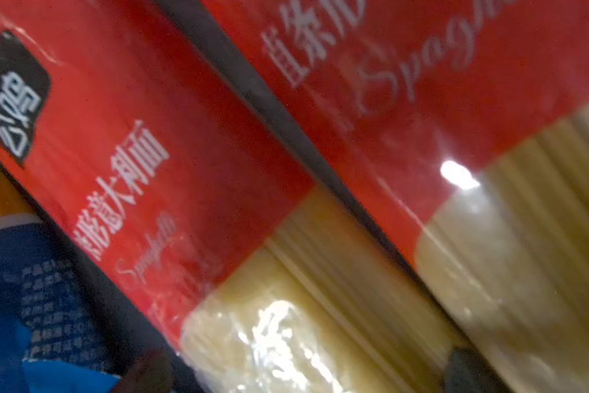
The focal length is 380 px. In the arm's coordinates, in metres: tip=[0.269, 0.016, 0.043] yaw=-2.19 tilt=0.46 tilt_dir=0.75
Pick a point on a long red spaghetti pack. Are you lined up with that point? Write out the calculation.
Long red spaghetti pack: pixel (519, 6)
Where the gripper would land: (300, 367)
Gap right in the picture ≈ 0.034 m
Gap up in the picture ≈ 0.080 m
Picture right, in the arm's axes = (cos(yaw), sin(yaw)) = (cos(-2.19), sin(-2.19)) = (-0.580, -0.814)
Picture up, in the arm's axes = (-sin(yaw), cos(yaw)) = (0.814, -0.580)
Move = gap right * picture right + gap up * picture up = 0.034 * (-0.580, -0.814) + 0.080 * (0.814, -0.580) = (0.045, -0.074) m
New position = tip + move = (0.269, 0.016) + (0.045, -0.074) = (0.314, -0.058) m
Distance to move = sqrt(0.045^2 + (-0.074)^2) = 0.087 m
Lined up (within 0.02 m)? 0.087 >= 0.02, so no
